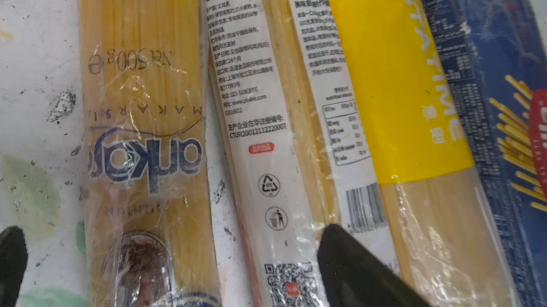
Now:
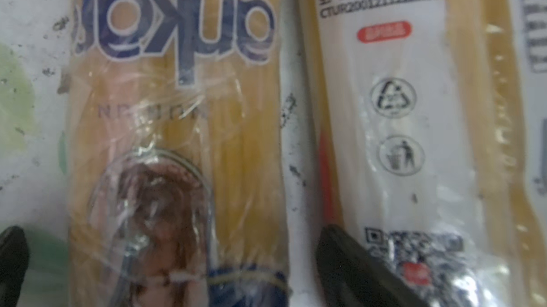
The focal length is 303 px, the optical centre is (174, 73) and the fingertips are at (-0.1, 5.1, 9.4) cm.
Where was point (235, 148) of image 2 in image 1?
[183, 226]
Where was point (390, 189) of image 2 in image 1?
[274, 239]
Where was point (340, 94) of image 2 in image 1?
[244, 183]
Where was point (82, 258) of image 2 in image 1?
[99, 301]
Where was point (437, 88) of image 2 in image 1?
[290, 178]
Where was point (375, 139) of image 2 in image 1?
[263, 210]
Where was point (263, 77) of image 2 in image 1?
[196, 182]
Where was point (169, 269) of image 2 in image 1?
[150, 300]
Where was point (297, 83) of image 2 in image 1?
[224, 172]
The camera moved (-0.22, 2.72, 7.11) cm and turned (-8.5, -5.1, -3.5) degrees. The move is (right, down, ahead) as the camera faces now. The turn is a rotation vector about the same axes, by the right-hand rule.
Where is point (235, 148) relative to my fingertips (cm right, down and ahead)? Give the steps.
Match in image 1: (183, 226)
Lens distortion: small
Without the rotation = (183, 226) rotated by (8.5, 5.1, 3.5) degrees = (201, 175)
Shift in x = 201 - 235 = -34 px
Pixels from centre = 201 - 174 = 27 px
Depth = (focal length · move right - pixels from centre · move ahead) / shift = (303 · (-0.22) - 27 · 7.11) / (-34) = (-66.66 - 191.97) / (-34) = -258.63 / (-34) = 7.6 cm
Right of the camera = (x - centre x) · depth / focal length = (235 - 174) · 7.6 / 303 = 1.5 cm
Down from the camera = (y - centre y) · depth / focal length = (148 - 73) · 7.6 / 303 = 1.9 cm
From the fingertips = (right, down, depth) - fingertips = (1.5, 1.9, 7.6) - (-0.1, 5.1, 9.4) = (1.6, -3.2, -1.8) cm
Would the fingertips close on that exact spot? no
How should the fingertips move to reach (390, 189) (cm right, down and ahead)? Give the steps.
Match in image 1: (274, 239)
Lens distortion: small
Without the rotation = (274, 239) rotated by (8.5, 5.1, 3.5) degrees = (288, 195)
Shift in x = 288 - 390 = -102 px
Pixels from centre = 288 - 174 = 114 px
Depth = (focal length · move right - pixels from centre · move ahead) / shift = (303 · (-0.22) - 114 · 7.11) / (-102) = (-66.66 - 810.54) / (-102) = -877.2 / (-102) = 8.6 cm
Right of the camera ≈ 6.2 cm
Down from the camera ≈ 3.1 cm
From the fingertips = (right, down, depth) - fingertips = (6.2, 3.1, 8.6) - (-0.1, 5.1, 9.4) = (6.3, -2.0, -0.8) cm
Would the fingertips close on that exact spot? no
